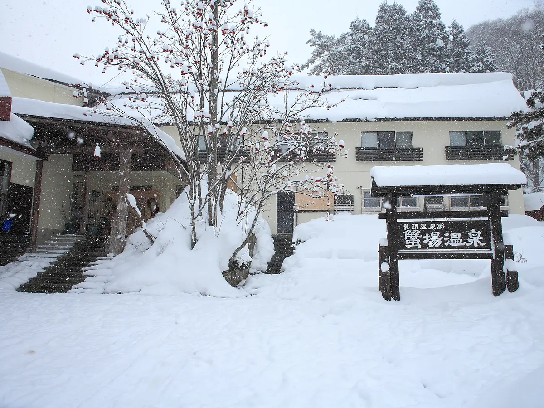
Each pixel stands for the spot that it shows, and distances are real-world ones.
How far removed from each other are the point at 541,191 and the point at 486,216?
1975 centimetres

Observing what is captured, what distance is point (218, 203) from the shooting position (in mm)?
8659

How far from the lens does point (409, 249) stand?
5.18m

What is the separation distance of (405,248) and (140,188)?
1224 centimetres

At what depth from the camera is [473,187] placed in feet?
16.0

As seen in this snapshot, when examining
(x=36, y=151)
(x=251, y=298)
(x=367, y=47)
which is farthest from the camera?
(x=367, y=47)

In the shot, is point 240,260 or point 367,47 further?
point 367,47

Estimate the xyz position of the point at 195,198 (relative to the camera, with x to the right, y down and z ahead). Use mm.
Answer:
(-1940, -130, 7565)

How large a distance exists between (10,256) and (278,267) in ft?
25.6

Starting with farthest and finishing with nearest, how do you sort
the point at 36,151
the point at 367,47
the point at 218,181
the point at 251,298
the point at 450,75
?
the point at 367,47, the point at 450,75, the point at 36,151, the point at 218,181, the point at 251,298

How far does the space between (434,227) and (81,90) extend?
947 cm

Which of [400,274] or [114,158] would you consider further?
[114,158]

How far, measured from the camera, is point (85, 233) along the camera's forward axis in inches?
440

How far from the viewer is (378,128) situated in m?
14.4

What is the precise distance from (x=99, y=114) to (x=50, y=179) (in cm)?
432

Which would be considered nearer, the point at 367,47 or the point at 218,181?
the point at 218,181

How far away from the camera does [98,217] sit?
13002 mm

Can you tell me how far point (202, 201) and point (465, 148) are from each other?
13000mm

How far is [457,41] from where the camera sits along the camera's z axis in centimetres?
2260

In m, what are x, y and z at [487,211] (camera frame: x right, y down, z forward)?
(3.79, 0.14, 5.09)

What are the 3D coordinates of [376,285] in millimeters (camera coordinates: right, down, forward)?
(2267, 1757, 6321)

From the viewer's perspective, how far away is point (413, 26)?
23.0 meters

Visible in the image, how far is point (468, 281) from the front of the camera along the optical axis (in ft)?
21.6
